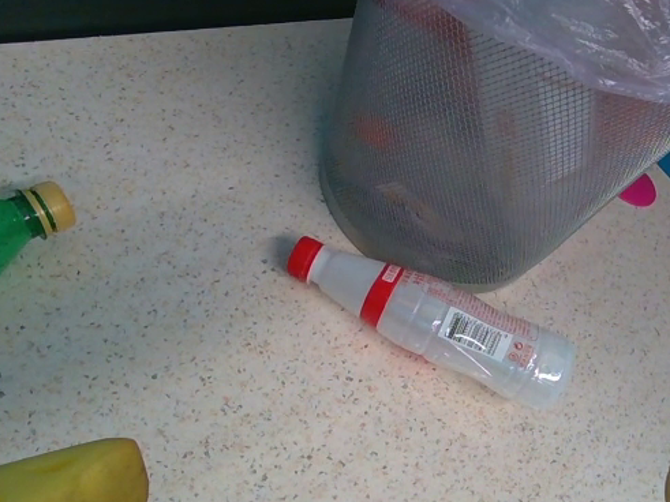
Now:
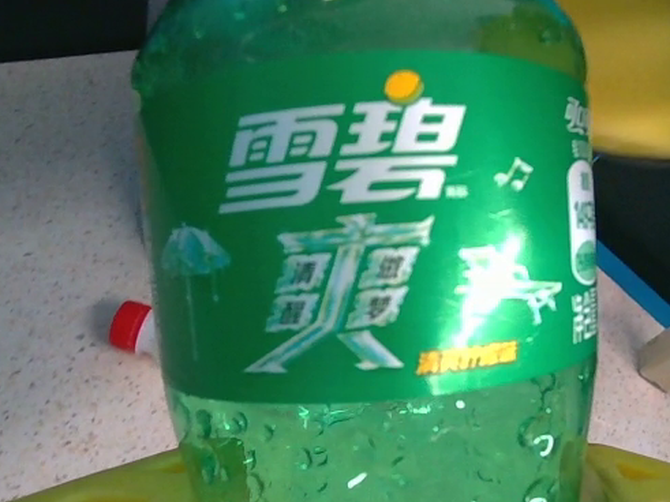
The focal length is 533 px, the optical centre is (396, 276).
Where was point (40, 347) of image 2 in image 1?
[235, 264]
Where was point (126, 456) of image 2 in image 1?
[291, 364]
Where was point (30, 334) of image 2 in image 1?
[229, 253]
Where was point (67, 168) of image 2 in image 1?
[266, 119]
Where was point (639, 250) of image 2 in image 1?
out of view
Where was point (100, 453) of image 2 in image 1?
[272, 357]
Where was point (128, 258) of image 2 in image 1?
[307, 201]
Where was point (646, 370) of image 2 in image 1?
out of view
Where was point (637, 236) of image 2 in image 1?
out of view
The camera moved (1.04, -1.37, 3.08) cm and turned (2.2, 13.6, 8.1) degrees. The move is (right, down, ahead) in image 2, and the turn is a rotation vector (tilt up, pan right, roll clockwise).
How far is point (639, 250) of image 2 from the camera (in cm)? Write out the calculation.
In image 1: out of view, so can't triangulate
Depth by eye: about 67.1 cm
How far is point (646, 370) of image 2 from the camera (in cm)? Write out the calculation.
In image 1: out of view, so can't triangulate
Depth by eye: about 54.0 cm
